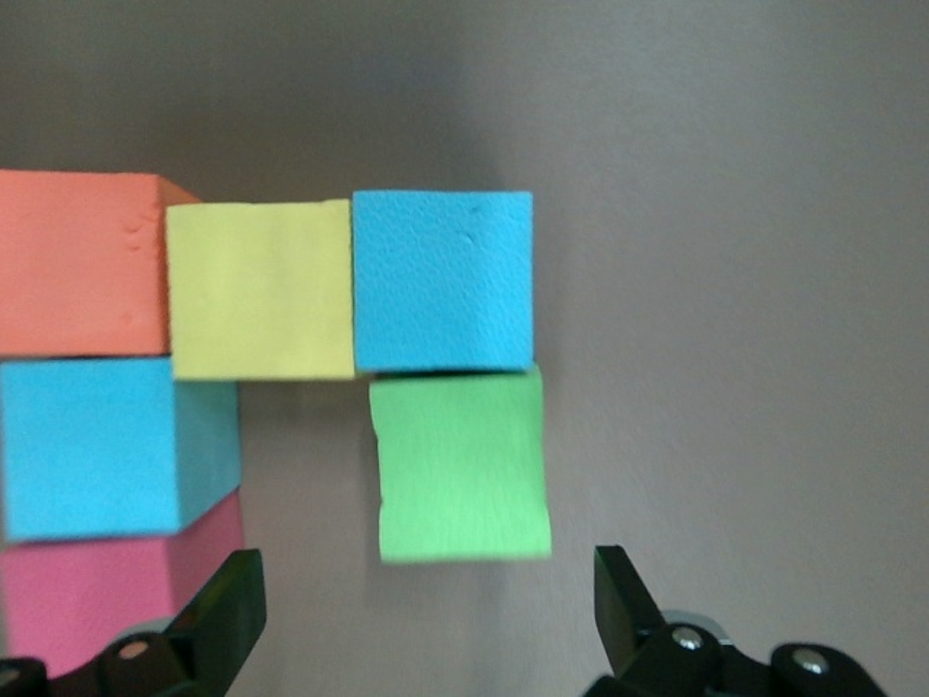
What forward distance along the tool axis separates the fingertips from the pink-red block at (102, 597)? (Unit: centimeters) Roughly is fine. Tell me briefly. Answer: Around 2 cm forward.
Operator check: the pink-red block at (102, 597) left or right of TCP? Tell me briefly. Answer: Left, no doubt.
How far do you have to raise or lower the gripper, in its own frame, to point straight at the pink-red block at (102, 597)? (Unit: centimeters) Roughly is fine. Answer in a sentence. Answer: Move 3 cm down.
